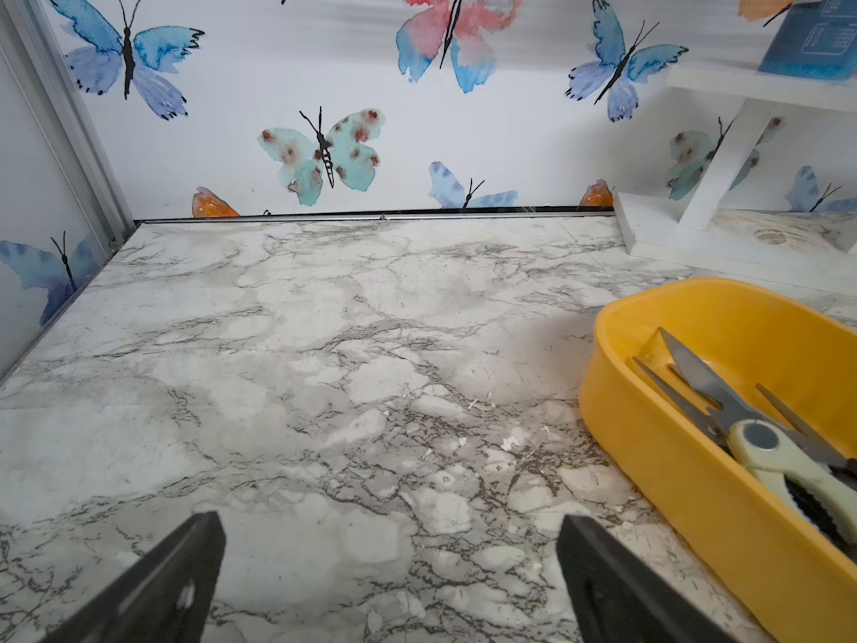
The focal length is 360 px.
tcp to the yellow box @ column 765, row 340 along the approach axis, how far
158 millimetres
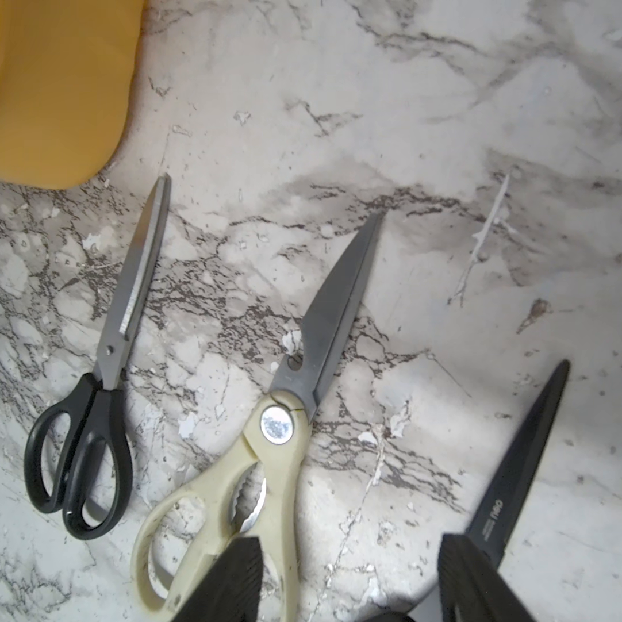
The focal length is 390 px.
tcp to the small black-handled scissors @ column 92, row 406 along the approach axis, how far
88 millimetres
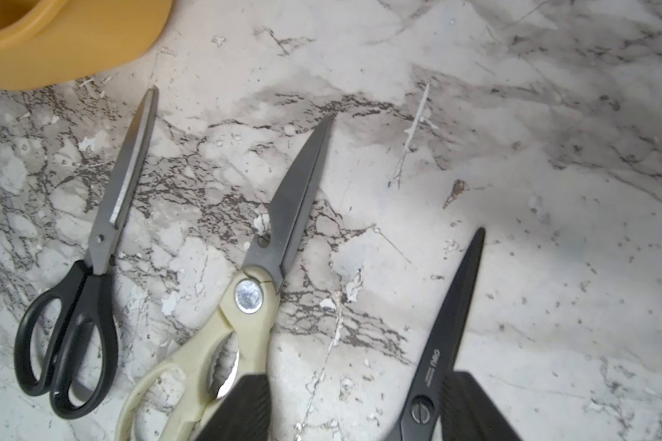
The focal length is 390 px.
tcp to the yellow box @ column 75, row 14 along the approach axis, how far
103 millimetres
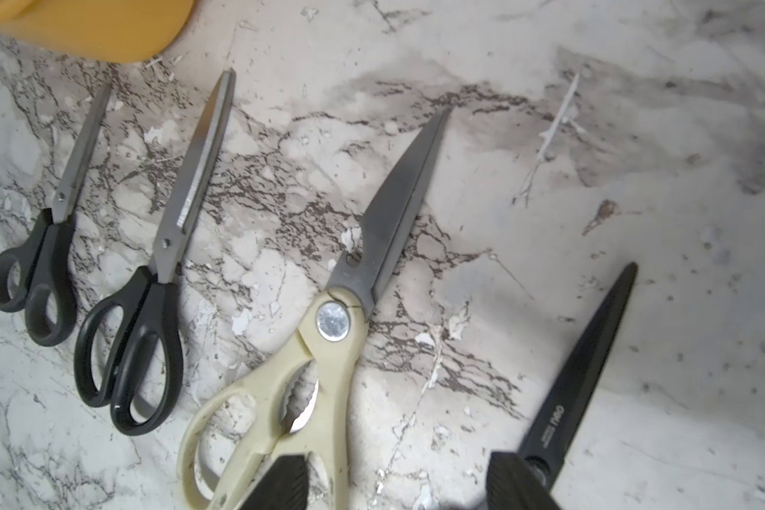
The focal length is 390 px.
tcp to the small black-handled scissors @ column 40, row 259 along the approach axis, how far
122 millimetres
